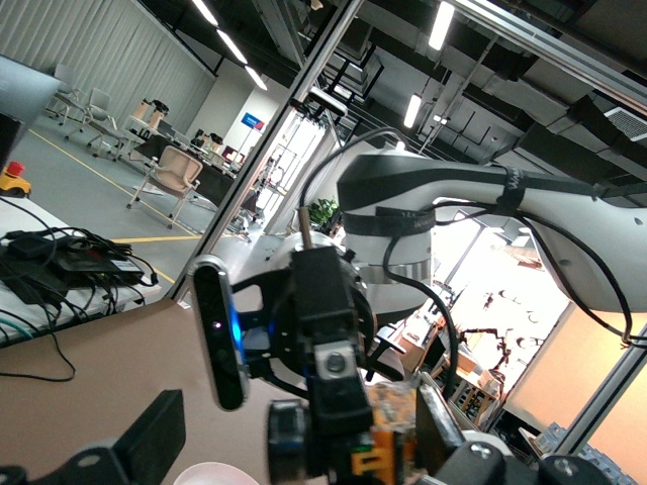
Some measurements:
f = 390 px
- tool tip to the orange switch at column 389, row 448 along axis: 15 millimeters
- Image-frame vertical shift to point the jaws at the orange switch at column 389, row 448: Down
- the orange switch at column 389, row 448 left-right offset relative to the gripper: 40 millimeters right
